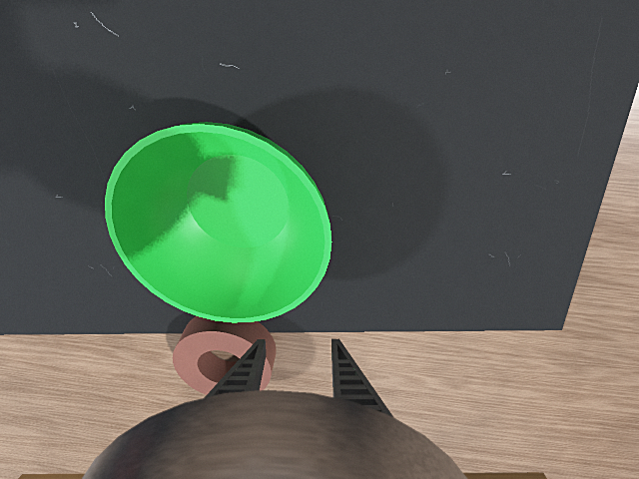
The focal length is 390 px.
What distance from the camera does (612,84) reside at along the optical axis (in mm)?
168

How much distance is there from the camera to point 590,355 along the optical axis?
250 millimetres

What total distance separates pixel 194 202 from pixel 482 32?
156mm

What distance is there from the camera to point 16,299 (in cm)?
26.3

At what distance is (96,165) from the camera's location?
207 mm

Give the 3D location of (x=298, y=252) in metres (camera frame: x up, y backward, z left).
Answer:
(-0.007, -0.207, 0.011)

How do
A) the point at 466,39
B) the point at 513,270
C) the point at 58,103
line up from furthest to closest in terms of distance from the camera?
1. the point at 513,270
2. the point at 58,103
3. the point at 466,39

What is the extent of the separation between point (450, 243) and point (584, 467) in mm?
246

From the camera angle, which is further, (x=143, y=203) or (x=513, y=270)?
(x=513, y=270)

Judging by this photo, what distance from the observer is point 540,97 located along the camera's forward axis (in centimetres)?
17.3

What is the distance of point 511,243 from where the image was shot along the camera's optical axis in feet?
0.694

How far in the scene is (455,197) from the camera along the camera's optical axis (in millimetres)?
200

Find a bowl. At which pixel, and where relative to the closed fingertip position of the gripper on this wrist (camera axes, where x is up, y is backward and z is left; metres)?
(219, 222), offset (0.042, -0.095, 0.048)

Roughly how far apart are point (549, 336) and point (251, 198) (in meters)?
0.201

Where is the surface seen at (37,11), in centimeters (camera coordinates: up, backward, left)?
(9.9, -17.1, 12.2)

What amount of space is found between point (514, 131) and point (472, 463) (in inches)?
10.78

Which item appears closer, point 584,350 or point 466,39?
point 466,39

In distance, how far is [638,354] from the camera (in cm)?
24.6
